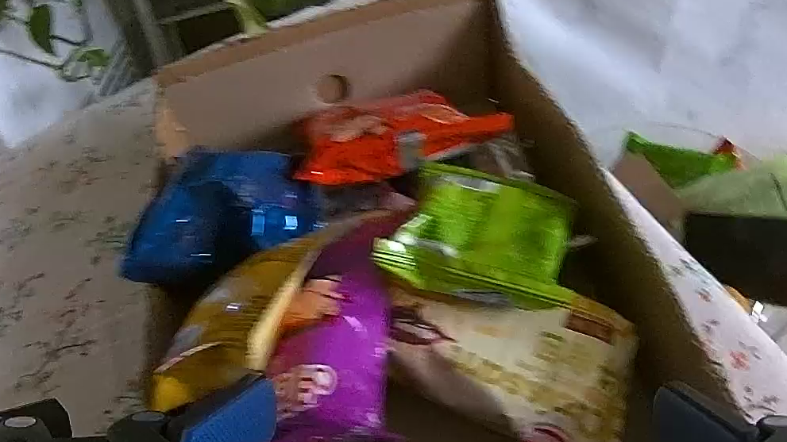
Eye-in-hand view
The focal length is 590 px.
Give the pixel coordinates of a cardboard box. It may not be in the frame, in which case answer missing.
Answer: [546, 117]
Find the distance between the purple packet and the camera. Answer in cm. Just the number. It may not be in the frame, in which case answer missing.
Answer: 17.3
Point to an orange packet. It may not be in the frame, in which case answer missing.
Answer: [387, 136]
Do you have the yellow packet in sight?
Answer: Yes.
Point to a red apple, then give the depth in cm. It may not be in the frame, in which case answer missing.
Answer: missing
